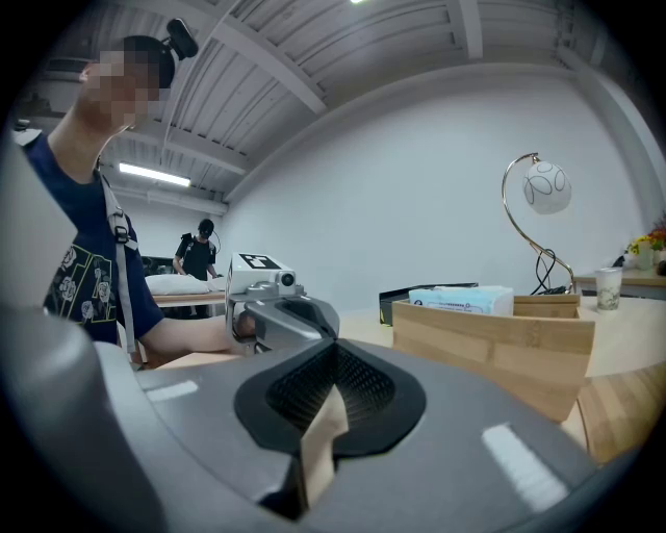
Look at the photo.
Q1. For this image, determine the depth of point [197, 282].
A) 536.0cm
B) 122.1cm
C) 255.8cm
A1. B

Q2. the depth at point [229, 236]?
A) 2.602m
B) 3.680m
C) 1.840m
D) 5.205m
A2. A

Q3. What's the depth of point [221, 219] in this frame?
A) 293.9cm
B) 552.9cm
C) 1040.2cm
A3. A

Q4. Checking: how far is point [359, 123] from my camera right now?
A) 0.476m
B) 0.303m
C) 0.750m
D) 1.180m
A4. D

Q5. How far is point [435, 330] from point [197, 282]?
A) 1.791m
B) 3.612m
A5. A

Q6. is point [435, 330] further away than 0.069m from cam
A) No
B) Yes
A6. B

